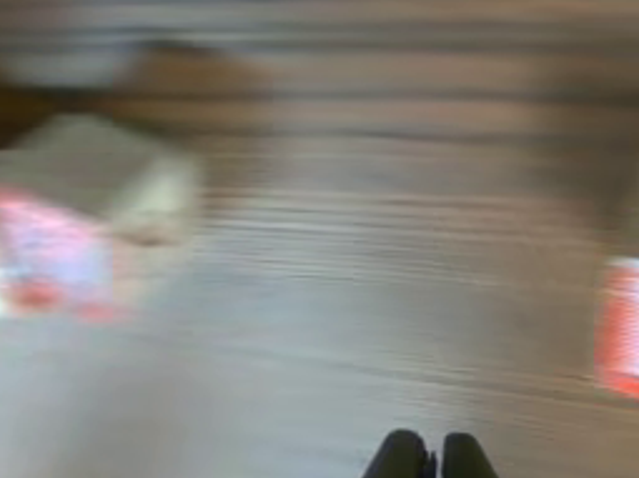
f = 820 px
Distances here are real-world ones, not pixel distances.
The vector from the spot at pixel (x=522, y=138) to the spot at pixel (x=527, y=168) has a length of 0.6 centimeters.
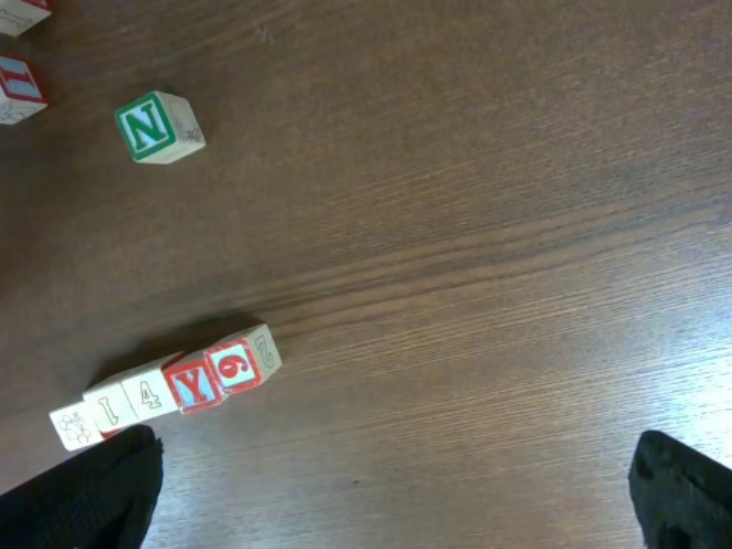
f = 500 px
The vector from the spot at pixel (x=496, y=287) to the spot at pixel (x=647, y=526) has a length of 20.0 centimeters.
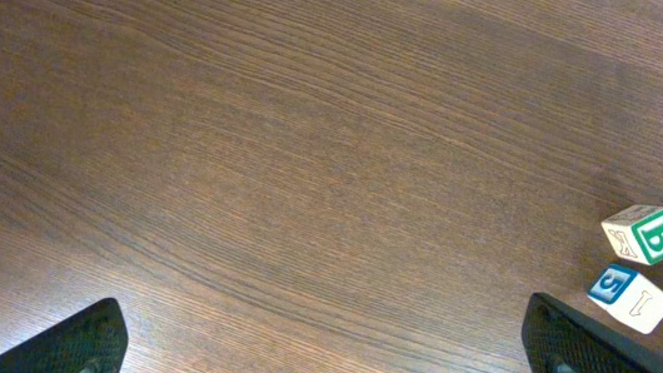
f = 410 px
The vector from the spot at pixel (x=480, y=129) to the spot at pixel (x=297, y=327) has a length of 20.5 centimeters.
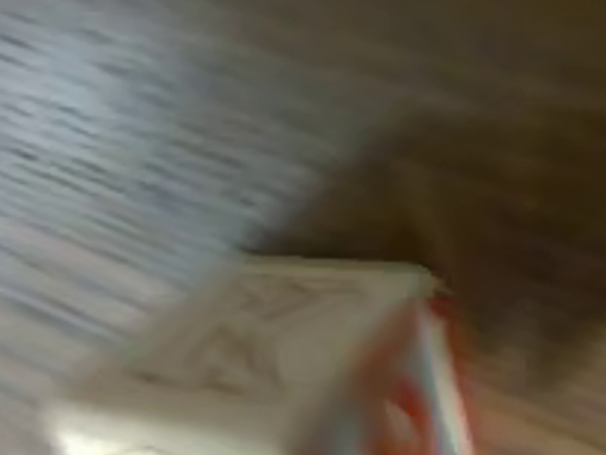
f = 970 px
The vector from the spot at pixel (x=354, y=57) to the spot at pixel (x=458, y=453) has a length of 4.5 centimeters.
